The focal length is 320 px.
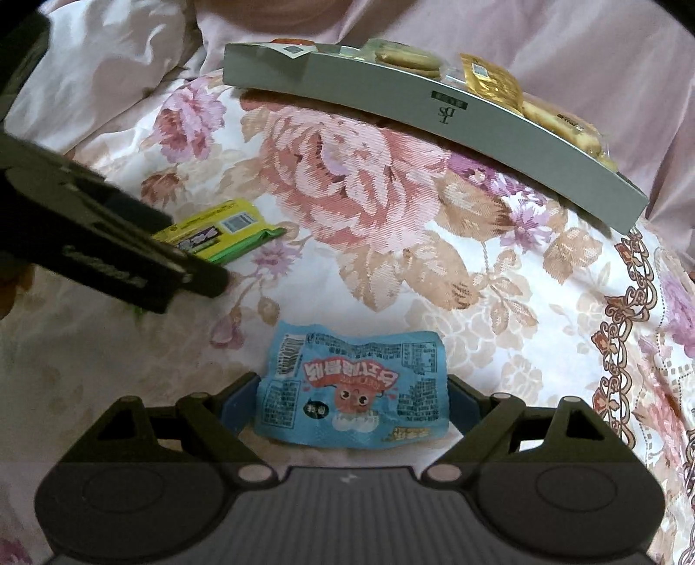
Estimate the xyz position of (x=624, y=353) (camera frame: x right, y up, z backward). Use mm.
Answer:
(193, -36, -163)

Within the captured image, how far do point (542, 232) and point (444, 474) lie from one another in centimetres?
19.9

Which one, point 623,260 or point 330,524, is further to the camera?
point 623,260

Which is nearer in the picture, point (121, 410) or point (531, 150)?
point (121, 410)

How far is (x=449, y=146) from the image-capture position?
0.206 metres

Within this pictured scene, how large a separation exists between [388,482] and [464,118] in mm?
200

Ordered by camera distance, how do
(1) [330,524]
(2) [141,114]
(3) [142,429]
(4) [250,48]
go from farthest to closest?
(2) [141,114] → (4) [250,48] → (3) [142,429] → (1) [330,524]

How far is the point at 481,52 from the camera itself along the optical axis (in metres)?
0.336

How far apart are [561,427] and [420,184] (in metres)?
0.181

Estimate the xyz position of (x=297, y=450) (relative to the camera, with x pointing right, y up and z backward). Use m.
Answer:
(-0.021, -0.059, -0.118)

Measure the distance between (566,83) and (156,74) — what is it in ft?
1.820

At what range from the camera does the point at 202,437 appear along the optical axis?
0.065 metres

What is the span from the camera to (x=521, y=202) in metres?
0.194

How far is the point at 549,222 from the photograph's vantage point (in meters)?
0.191

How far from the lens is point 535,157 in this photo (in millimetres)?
167

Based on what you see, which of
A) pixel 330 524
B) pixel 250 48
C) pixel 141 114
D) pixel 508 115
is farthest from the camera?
pixel 141 114

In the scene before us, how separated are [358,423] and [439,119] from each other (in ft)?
0.604

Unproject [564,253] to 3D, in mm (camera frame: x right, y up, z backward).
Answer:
(152, 35, -190)

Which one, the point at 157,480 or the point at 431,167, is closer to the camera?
the point at 157,480

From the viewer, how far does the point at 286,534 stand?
39 mm

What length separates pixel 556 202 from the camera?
0.621 ft

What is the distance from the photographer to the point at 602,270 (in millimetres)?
183

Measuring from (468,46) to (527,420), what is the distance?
1.650 ft
